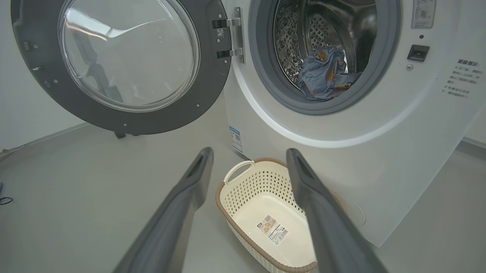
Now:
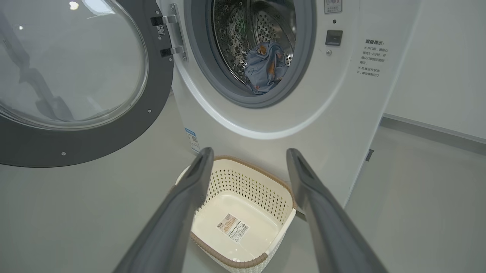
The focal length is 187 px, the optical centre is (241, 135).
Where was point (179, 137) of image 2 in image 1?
[218, 134]
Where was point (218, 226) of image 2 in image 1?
[257, 225]
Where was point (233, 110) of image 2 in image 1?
[285, 114]
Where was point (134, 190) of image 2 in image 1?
[178, 180]
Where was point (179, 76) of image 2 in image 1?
[233, 76]
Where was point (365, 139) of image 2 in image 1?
[438, 161]
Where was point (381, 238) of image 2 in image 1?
[429, 262]
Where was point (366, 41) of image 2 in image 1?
[459, 61]
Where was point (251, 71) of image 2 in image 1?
[310, 77]
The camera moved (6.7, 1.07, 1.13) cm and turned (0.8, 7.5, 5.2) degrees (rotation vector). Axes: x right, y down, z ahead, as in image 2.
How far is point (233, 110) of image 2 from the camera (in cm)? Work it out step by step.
Same point in image 1: (285, 114)
Lens distortion: small
With the camera's turn undone = (285, 114) rotated by (-0.8, -7.5, -5.2) degrees = (258, 114)
Shift in x = 258 - 233 = 25 px
Pixels from centre = 258 - 241 = 17 px
Depth = (focal length * move right - pixels from centre * move ahead) / shift = (187 * 6.7 - 17 * 1.13) / 25 = (1252.9 - 19.21) / 25 = 1233.69 / 25 = 49.3 cm
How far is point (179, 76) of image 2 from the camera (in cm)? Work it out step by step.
Same point in image 1: (233, 76)
Lens distortion: small
With the camera's turn undone = (233, 76) rotated by (-0.8, -7.5, -5.2) degrees = (203, 80)
Shift in x = 203 - 179 = 24 px
Pixels from centre = 203 - 241 = -38 px
Depth = (focal length * move right - pixels from centre * move ahead) / shift = (187 * 6.7 - (-38) * 1.13) / 24 = (1252.9 - (-42.94)) / 24 = 1295.84 / 24 = 54.0 cm
